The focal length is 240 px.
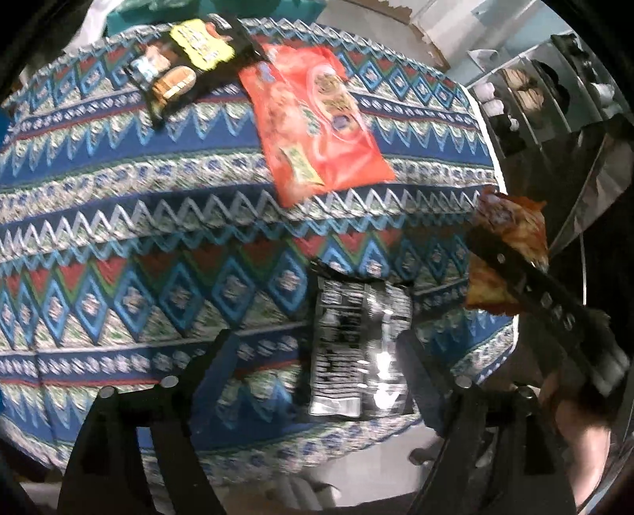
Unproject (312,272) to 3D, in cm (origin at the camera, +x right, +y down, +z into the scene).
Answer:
(-0.3, 0.4, 17.0)

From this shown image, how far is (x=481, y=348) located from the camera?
0.697 ft

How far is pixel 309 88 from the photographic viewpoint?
153 millimetres

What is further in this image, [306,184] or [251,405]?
[306,184]

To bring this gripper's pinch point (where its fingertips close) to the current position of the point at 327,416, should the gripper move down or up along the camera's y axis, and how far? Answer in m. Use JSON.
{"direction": "down", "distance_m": 0.055}

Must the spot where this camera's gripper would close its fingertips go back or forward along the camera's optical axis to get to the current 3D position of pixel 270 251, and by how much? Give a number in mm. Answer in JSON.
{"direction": "forward", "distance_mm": 31}

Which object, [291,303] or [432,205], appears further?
[432,205]

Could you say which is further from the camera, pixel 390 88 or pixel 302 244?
pixel 390 88

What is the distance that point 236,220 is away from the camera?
156mm

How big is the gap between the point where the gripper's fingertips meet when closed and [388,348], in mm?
52

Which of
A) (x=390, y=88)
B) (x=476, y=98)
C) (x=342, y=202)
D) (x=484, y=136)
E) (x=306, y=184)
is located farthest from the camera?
(x=476, y=98)

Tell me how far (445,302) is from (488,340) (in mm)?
90

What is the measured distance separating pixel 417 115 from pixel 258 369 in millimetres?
287

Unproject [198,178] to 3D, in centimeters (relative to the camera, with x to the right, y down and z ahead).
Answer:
(-8.1, -6.1, 14.6)

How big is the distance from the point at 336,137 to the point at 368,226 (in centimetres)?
7.5

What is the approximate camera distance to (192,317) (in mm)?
137

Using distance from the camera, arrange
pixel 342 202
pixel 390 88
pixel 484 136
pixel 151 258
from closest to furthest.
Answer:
pixel 151 258 < pixel 342 202 < pixel 390 88 < pixel 484 136

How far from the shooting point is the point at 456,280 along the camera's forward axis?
216 mm

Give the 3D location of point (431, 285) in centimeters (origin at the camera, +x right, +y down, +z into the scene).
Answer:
(10.6, 1.7, 20.5)

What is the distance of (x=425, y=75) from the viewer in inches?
8.40

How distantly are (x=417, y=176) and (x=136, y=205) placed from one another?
0.242 meters

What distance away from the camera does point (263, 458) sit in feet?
0.393

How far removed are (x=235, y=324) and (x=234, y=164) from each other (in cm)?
11.0

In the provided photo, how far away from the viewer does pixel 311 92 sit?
0.506ft

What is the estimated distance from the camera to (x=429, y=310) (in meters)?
0.200

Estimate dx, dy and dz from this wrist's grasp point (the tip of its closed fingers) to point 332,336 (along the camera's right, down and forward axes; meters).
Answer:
(0.010, 0.007, 0.011)

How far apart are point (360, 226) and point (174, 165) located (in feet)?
0.487
